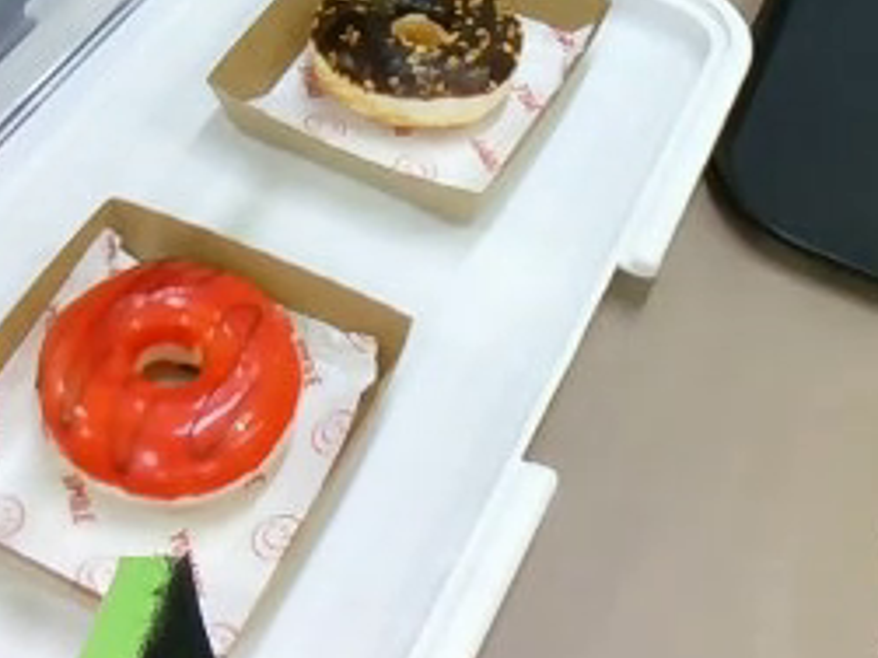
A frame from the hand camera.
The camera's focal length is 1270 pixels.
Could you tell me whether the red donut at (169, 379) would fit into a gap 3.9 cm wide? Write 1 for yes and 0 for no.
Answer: 0
